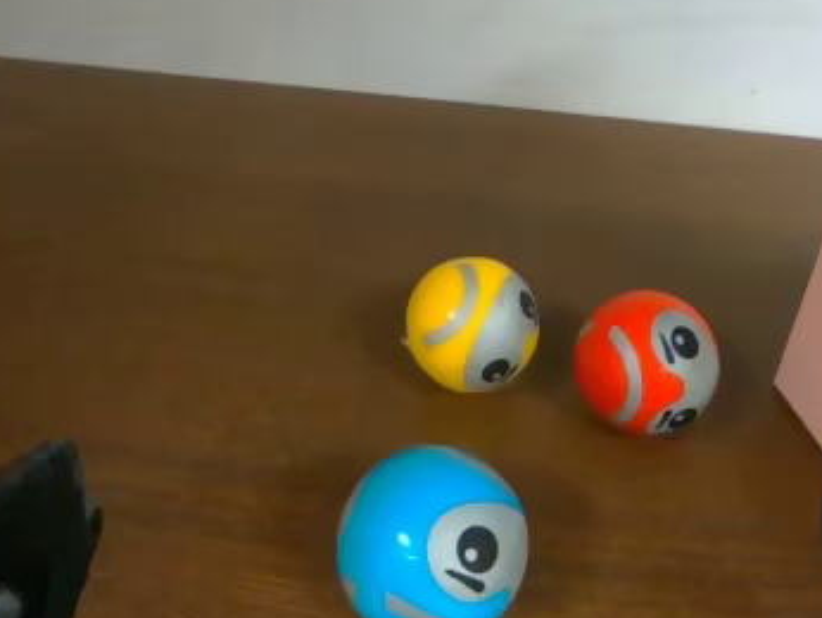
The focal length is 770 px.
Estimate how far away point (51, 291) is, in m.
0.397
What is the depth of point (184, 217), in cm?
46.5
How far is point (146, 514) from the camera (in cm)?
28.3
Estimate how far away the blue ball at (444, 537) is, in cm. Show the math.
Physical span ≈ 5.7 cm
Edge pixels: (338, 537), (528, 537)
Span in the image = 528 - 338 = 190 px
Depth = focal length · physical span / span in the image = 770 · 5.7 / 190 = 23.1 cm
